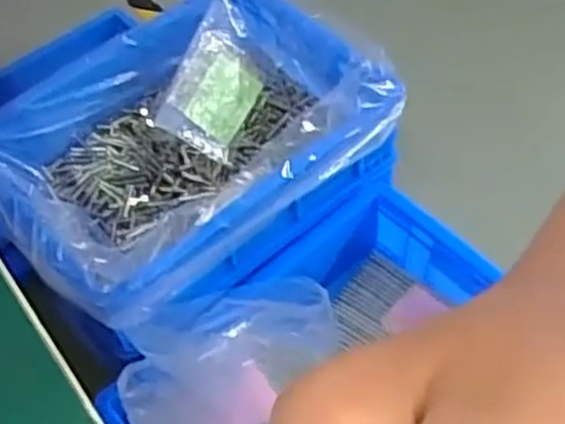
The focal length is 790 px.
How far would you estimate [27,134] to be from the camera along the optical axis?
87.9 cm

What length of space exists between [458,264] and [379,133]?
0.551 feet

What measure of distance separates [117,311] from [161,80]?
13.09 inches

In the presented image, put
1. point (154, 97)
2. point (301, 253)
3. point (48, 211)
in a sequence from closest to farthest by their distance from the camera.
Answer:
point (48, 211) < point (301, 253) < point (154, 97)

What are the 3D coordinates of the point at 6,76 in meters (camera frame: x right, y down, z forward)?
(-0.367, -0.180, 1.046)

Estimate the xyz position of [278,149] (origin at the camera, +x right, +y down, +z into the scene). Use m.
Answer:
(-0.005, -0.070, 0.888)

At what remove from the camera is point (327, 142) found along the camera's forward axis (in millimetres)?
804

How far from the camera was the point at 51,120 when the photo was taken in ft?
2.933

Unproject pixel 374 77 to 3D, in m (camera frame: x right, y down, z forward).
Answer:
(0.096, -0.140, 0.840)

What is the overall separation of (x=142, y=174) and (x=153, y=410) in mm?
331

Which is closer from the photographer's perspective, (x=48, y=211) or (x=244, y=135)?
(x=48, y=211)

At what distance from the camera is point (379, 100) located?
0.830 meters

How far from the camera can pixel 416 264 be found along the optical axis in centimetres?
90.3

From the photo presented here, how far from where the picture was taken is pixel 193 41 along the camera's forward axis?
2.944 feet

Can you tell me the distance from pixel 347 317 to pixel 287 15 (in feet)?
1.178

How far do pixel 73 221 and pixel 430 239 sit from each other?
0.387m

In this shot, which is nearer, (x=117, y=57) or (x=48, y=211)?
(x=48, y=211)

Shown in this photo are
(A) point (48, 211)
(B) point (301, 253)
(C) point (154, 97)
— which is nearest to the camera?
(A) point (48, 211)

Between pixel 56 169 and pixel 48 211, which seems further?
pixel 56 169

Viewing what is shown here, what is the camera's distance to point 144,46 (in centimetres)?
92.3

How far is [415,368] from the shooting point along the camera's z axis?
0.160 meters

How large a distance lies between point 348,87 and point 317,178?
11.3cm

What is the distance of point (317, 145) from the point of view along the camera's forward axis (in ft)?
2.621
